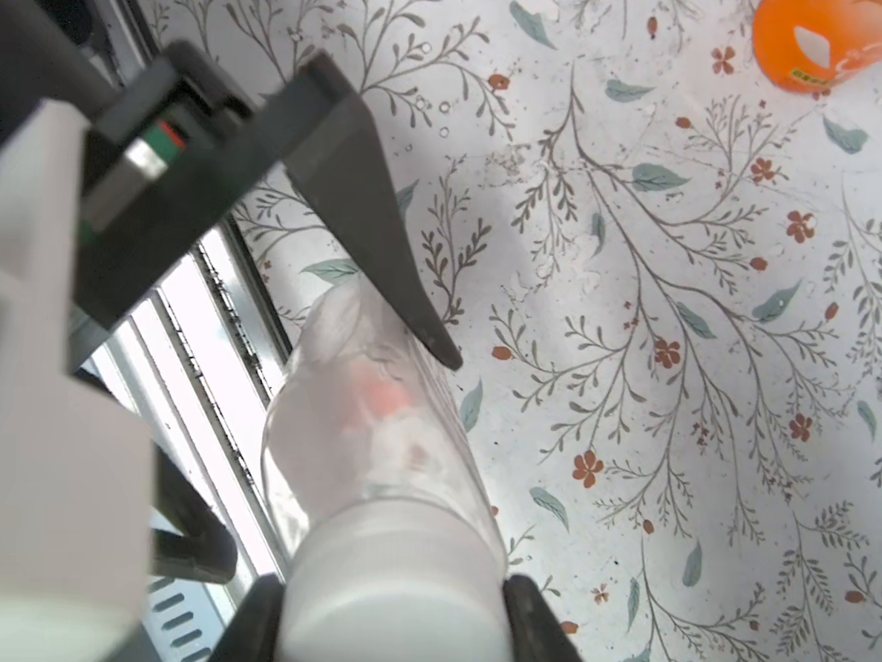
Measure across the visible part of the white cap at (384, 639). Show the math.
True size ≈ 3.6 cm
Endpoints: (278, 639), (510, 639)
Size in pixels = 510 - 278 = 232 px
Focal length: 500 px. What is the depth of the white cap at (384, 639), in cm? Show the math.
Depth = focal length * true size / size in pixels = 500 * 3.6 / 232 = 7.8 cm
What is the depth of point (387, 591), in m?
0.07
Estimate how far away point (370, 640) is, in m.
0.07
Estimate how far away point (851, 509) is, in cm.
28.6
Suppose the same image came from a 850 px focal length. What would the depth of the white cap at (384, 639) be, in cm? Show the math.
Depth = focal length * true size / size in pixels = 850 * 3.6 / 232 = 13.2 cm
